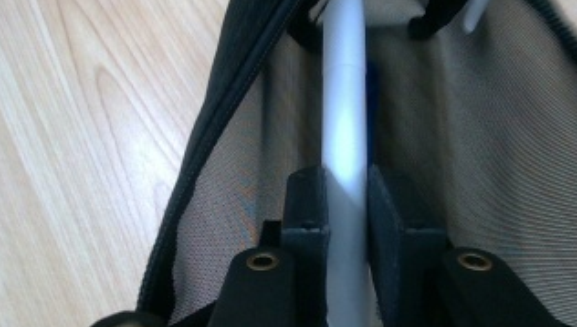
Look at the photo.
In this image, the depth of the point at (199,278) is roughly 13.7 centimeters.
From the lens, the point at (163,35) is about 17.4 centimeters away.
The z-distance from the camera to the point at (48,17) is 18.5 centimeters.
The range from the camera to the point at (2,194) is 16.8 centimeters.
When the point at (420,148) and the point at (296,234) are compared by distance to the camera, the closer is the point at (296,234).
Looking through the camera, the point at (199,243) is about 14.8 centimeters away.
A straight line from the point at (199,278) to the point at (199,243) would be 1.5 centimeters long.
